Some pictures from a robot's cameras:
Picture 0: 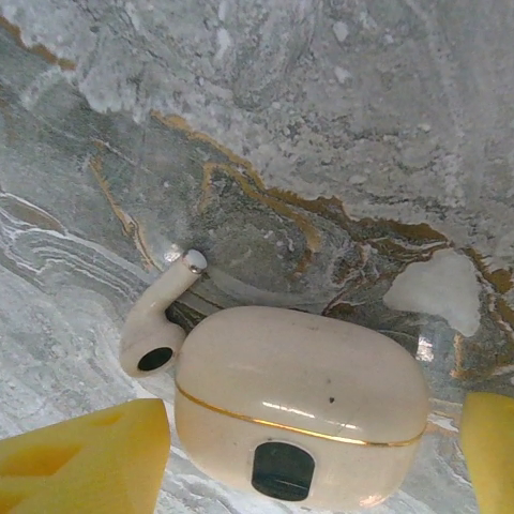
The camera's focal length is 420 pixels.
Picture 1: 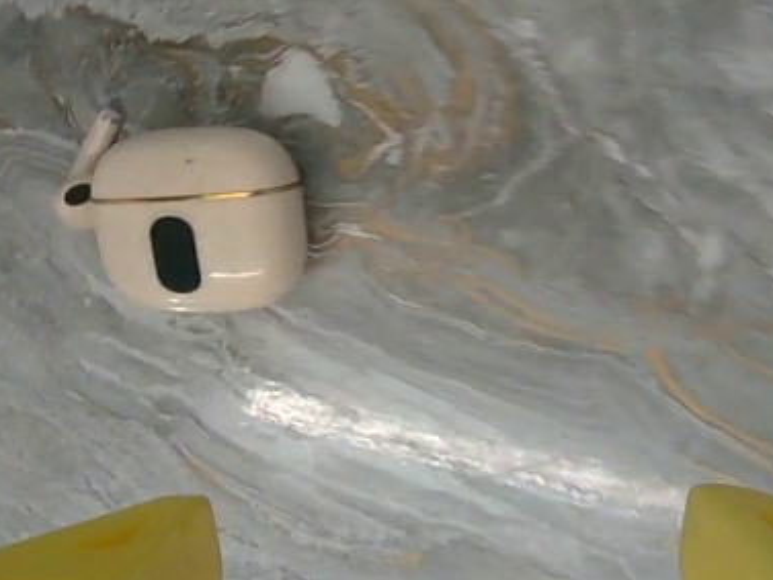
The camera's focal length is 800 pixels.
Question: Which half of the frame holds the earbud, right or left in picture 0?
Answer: Left

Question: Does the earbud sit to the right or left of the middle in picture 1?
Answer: Left

